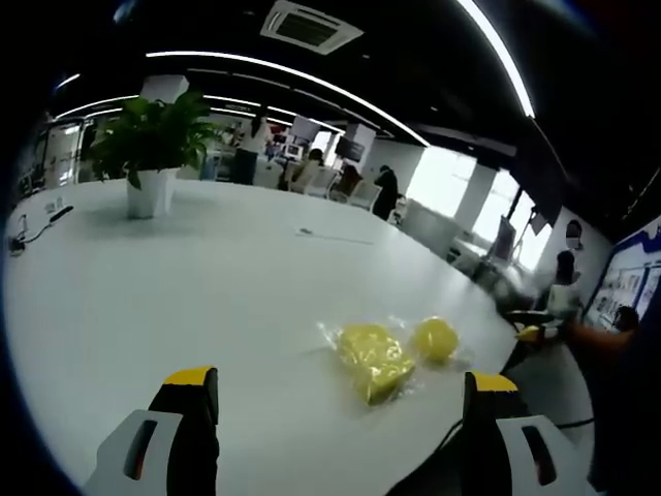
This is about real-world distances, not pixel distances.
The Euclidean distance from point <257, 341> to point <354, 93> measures 4.539 m.
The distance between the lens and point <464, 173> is 4.353 m.
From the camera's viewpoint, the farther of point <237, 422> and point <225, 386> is point <225, 386>.
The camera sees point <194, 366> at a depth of 0.175 m.
